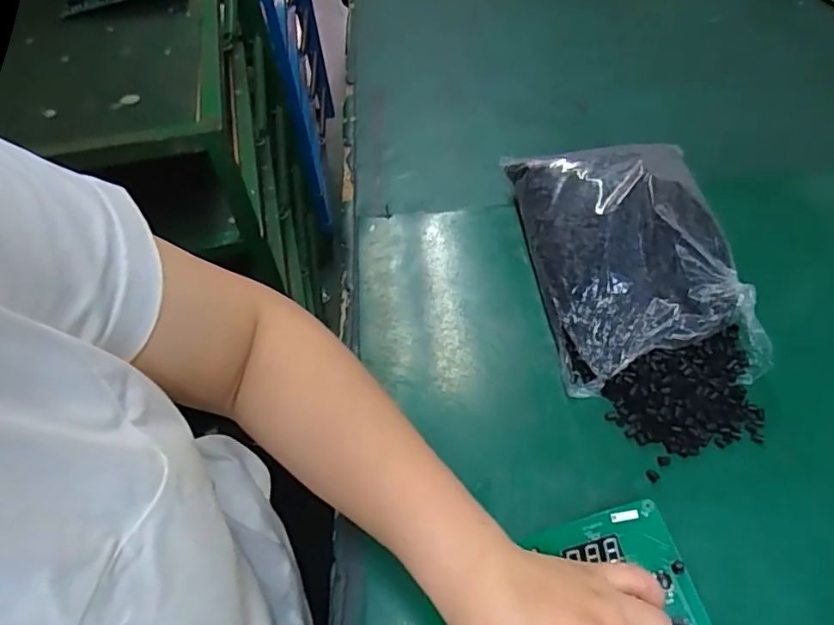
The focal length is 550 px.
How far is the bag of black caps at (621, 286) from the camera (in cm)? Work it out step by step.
Opposite edges: (527, 158), (596, 396)
True span ≈ 24.2 cm
Span in pixels = √((596 − 527)² + (396 − 158)²) = 248 px
Depth = focal length × true span / span in pixels = 550 × 24.2 / 248 = 53.7 cm
